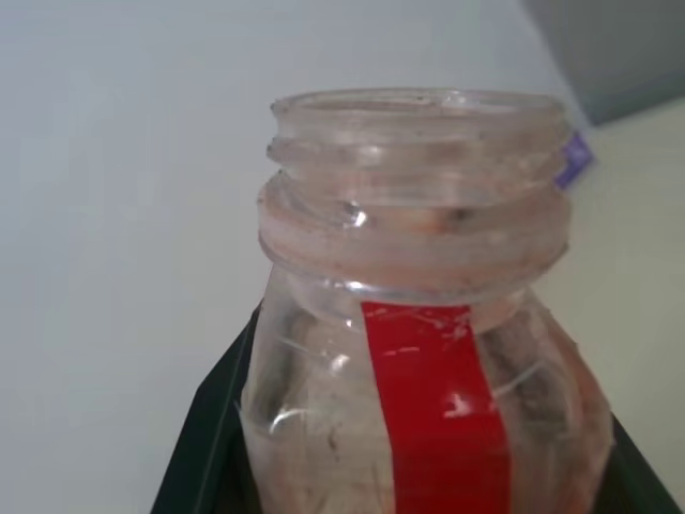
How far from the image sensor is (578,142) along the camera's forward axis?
53.2 centimetres
